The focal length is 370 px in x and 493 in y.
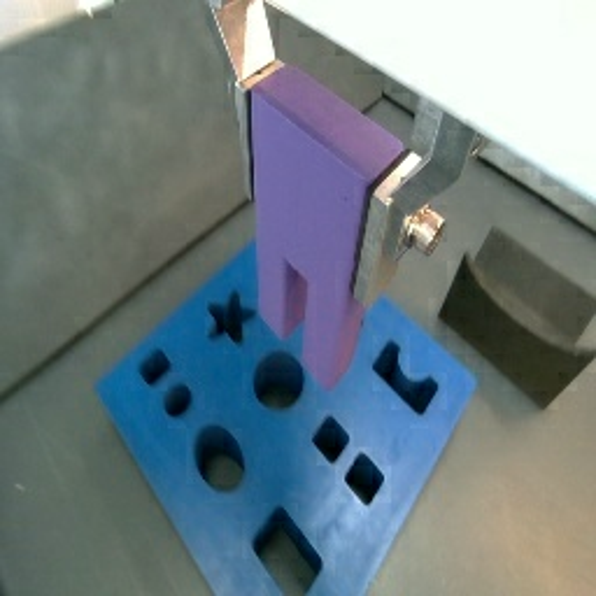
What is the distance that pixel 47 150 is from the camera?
0.354 metres

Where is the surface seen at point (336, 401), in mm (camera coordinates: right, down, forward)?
(37, 61, 296)

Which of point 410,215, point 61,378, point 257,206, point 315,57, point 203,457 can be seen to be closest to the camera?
point 410,215

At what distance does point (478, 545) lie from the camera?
0.961 feet

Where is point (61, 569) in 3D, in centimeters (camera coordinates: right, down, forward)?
(-17.7, 15.6, 27.9)

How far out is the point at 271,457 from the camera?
27.4 cm

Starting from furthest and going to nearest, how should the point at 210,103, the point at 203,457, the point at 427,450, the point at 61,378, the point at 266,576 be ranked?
the point at 210,103
the point at 61,378
the point at 203,457
the point at 427,450
the point at 266,576

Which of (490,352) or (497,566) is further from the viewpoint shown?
(490,352)

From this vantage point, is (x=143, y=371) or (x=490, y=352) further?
(x=490, y=352)

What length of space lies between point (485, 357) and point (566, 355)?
7.5cm

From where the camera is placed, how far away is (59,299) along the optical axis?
362mm

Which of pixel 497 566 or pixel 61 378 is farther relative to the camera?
pixel 61 378

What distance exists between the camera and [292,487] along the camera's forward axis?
0.264 meters

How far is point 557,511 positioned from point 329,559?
211 mm

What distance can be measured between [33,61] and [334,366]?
372 mm

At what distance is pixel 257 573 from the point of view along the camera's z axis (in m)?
0.237

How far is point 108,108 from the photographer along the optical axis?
38.2 centimetres

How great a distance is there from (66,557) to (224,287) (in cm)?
20.7

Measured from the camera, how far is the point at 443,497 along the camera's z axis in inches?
12.21

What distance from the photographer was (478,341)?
37.2 centimetres

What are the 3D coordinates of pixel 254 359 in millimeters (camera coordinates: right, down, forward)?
(-31, 38, 312)

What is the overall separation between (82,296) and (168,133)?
0.165m

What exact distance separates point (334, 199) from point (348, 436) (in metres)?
0.194
